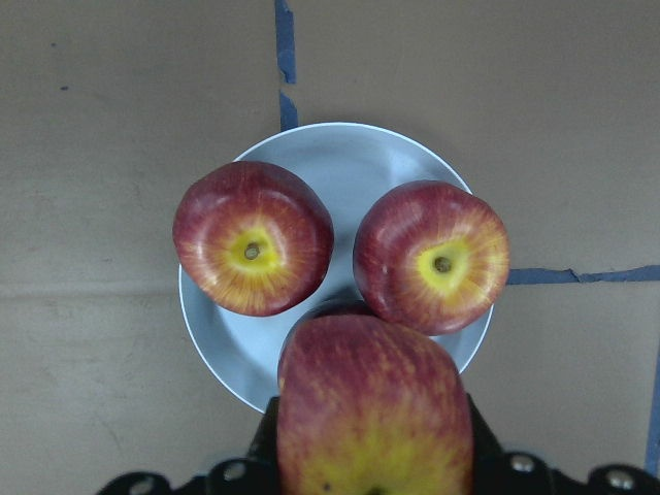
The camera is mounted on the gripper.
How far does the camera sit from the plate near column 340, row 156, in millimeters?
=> ~269 mm.
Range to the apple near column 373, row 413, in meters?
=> ~0.108 m.
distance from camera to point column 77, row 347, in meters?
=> ~0.300 m.
